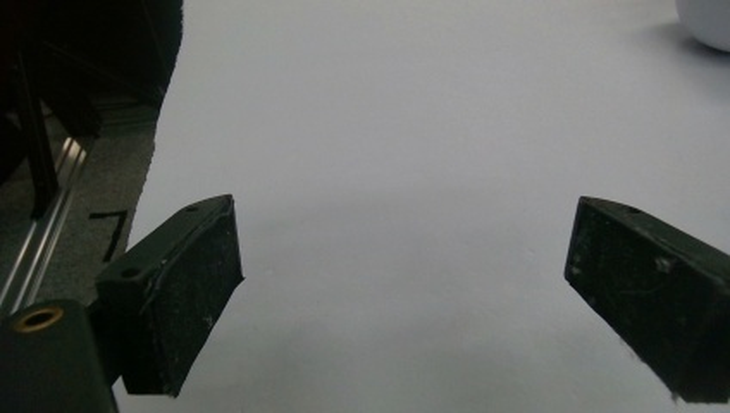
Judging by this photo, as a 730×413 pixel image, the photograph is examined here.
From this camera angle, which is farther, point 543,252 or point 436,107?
point 436,107

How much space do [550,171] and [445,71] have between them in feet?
0.321

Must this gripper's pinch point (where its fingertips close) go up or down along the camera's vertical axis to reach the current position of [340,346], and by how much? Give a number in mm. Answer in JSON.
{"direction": "down", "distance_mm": 47}

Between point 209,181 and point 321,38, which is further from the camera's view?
point 321,38

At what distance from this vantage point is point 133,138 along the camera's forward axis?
123.9 centimetres

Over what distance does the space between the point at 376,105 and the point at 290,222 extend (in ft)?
0.305

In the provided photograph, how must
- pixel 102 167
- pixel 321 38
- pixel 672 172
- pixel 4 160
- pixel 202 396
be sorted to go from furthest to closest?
pixel 102 167, pixel 4 160, pixel 321 38, pixel 672 172, pixel 202 396

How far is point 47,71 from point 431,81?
1.228 meters

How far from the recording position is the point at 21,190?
109.4cm

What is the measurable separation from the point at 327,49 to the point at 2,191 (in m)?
1.329

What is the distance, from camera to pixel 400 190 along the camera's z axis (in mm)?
176

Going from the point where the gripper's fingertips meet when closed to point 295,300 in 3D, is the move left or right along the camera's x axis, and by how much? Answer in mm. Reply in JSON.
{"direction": "left", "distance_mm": 36}

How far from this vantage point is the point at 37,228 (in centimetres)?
101.6

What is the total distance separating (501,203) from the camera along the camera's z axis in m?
0.169

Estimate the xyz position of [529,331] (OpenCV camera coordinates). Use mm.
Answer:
(58, 44, 131)

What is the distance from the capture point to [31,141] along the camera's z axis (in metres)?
0.975

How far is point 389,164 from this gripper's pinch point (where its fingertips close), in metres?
0.079

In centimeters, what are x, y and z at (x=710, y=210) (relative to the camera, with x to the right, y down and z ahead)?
(15.1, 0.2, 16.2)

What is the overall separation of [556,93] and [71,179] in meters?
1.356

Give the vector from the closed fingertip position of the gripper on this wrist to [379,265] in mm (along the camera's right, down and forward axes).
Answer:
(-4, 22, 39)

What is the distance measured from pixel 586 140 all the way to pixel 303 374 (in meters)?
0.177

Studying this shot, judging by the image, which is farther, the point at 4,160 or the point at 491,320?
the point at 4,160

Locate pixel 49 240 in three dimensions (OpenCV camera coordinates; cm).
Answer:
(-84.8, 8.9, 99.3)

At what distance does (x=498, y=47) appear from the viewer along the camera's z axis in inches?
10.05

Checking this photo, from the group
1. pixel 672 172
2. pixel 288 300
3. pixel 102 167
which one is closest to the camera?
pixel 288 300

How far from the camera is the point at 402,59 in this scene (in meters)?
0.248

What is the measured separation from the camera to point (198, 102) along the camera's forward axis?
0.226 meters
